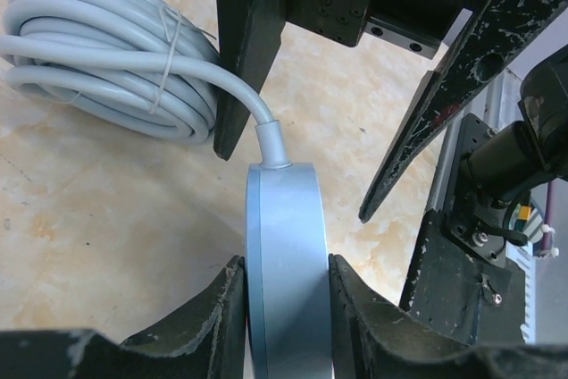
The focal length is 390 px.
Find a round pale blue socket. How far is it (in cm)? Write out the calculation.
Pixel: (287, 250)
Edge pixels: (248, 288), (329, 284)
Apparent size = sqrt((329 - 248)**2 + (288 - 284)**2) = 81 px
Real size ~ 2.6 cm
Distance = focal length * real size / apparent size = 390 * 2.6 / 81 = 12.5 cm
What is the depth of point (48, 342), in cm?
3.4
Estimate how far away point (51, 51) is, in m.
0.142
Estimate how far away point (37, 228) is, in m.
0.190
